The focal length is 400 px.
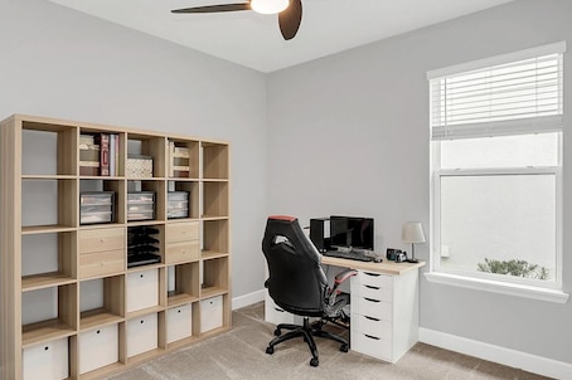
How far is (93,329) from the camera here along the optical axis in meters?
2.65

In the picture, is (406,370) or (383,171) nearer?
(406,370)

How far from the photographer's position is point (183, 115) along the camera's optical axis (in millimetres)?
3803

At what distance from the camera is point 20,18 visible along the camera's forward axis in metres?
2.61

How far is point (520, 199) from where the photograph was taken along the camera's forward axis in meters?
3.25

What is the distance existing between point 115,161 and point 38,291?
3.58 feet

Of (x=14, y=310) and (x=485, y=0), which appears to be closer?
(x=14, y=310)

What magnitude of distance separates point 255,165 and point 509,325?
281 cm

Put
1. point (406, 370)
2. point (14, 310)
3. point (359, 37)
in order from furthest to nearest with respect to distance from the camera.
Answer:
1. point (359, 37)
2. point (406, 370)
3. point (14, 310)

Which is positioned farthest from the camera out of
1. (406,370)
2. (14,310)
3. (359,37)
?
(359,37)

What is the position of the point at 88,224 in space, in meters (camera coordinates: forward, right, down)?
(2.67, -1.40, 0.25)

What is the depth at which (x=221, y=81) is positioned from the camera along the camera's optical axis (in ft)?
13.8

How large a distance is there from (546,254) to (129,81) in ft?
11.7

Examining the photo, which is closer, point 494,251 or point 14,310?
point 14,310

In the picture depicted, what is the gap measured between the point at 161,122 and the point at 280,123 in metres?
1.52

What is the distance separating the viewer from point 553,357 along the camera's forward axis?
3049 millimetres

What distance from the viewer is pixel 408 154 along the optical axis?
3687 millimetres

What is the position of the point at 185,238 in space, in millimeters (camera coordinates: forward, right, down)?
(3306, -861, 413)

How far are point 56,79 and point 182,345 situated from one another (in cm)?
234

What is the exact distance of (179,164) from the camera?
3.37 m

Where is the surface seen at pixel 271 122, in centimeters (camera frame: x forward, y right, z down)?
(475, -19, -81)

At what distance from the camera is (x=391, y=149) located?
3.79m

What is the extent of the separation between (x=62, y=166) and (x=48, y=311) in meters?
1.07
